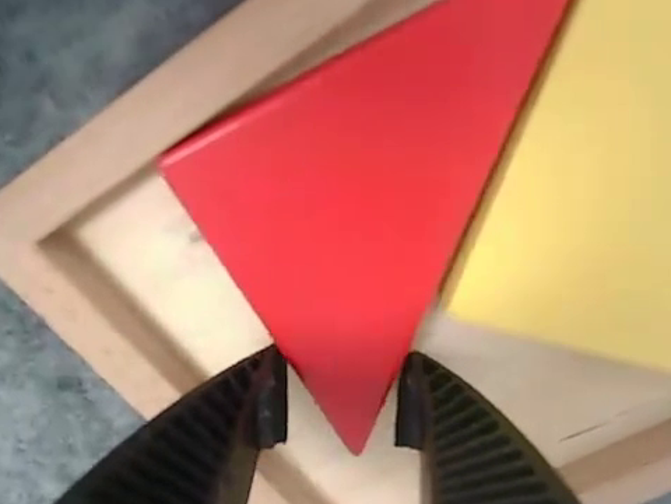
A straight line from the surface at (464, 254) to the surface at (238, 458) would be 5 centimeters long.
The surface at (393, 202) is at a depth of 11 centimeters.
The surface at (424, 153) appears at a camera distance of 11 centimeters.
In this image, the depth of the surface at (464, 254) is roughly 11 centimeters.
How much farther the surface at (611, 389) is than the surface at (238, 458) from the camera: 3 centimeters.
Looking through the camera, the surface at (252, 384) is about 11 centimeters away.
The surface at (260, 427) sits 11 centimeters from the camera.
